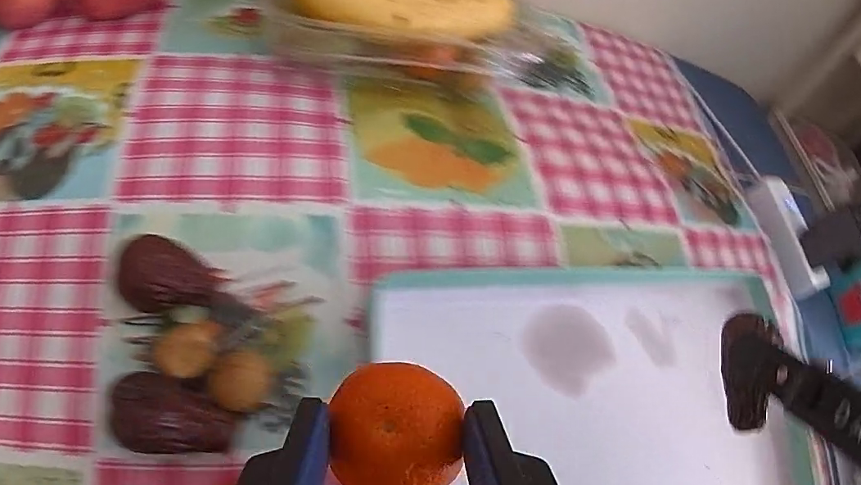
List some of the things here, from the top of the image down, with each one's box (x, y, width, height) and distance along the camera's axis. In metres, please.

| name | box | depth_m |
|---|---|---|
| white power strip | [745, 176, 85, 125] | 0.369 |
| dark brown date | [117, 234, 100, 79] | 0.198 |
| small brown round fruit | [152, 320, 71, 60] | 0.194 |
| small brown round fruit | [208, 349, 65, 65] | 0.194 |
| dark brown date | [109, 371, 130, 83] | 0.173 |

